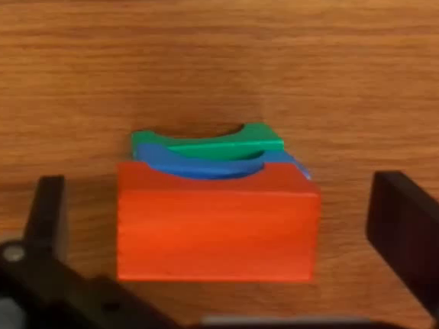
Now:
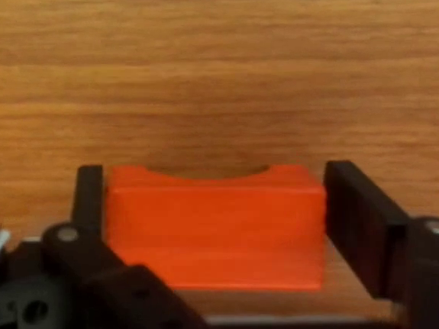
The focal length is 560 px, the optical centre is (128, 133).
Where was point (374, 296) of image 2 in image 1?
on the gripper
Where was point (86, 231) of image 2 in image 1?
on the gripper
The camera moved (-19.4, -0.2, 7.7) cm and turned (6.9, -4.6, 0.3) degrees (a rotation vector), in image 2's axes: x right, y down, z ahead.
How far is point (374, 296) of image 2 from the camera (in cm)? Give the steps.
In image 1: it moves with the camera, so can't triangulate
Estimated depth ~ 14.1 cm
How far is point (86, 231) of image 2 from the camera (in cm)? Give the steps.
In image 1: it moves with the camera, so can't triangulate
Estimated depth ~ 12.5 cm
